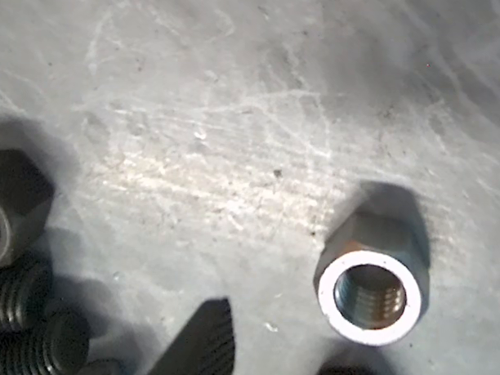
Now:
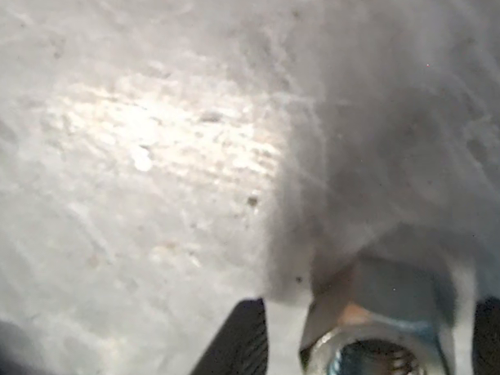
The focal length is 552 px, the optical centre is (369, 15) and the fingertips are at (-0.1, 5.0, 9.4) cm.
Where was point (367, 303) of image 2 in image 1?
[361, 241]
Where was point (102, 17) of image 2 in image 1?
[172, 41]
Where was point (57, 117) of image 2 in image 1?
[138, 114]
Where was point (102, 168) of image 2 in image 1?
[169, 151]
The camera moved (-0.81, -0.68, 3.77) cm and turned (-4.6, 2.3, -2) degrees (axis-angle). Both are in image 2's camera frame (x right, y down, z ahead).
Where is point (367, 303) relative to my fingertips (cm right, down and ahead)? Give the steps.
In image 1: (361, 241)
Lens distortion: small
Without the rotation = (361, 241) rotated by (4.6, -2.3, 2) degrees = (332, 190)
Shift in y = 190 − 303 = -113 px
Pixels from centre = 190 − 15 = 175 px
Depth = (focal length × move down − pixels from centre × move ahead) / shift = (552 × (-0.68) − 175 × 3.77) / (-113) = (-375.36 − 659.75) / (-113) = -1035.11 / (-113) = 9.2 cm
Right of the camera ≈ 0.0 cm
Down from the camera ≈ 4.5 cm
Offset = (right, down, depth) − fingertips = (0.0, 4.5, 9.2) − (-0.1, 5.0, 9.4) = (0.1, -0.5, -0.2) cm
Is that point where the fingertips would close? yes
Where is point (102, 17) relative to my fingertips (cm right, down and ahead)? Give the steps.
In image 1: (172, 41)
Lens distortion: small
Without the rotation = (172, 41) rotated by (4.6, -2.3, 2) degrees = (147, -11)
Shift in x = 147 − 102 = 45 px
Pixels from centre = 147 − 369 = -222 px
Depth = (focal length × move right − pixels from centre × move ahead) / shift = (552 × (-0.81) − (-222) × 3.77) / 45 = (-447.12 − (-836.94)) / 45 = 389.82 / 45 = 8.7 cm
Right of the camera = (x − centre x) × depth / focal length = (102 − 369) × 8.7 / 552 = -4.2 cm
Down from the camera = (y − centre y) × depth / focal length = (17 − 15) × 8.7 / 552 = 0.0 cm
Offset = (right, down, depth) − fingertips = (-4.2, 0.0, 8.7) − (-0.1, 5.0, 9.4) = (-4.1, -5.0, -0.7) cm
Is that point where the fingertips would close? no
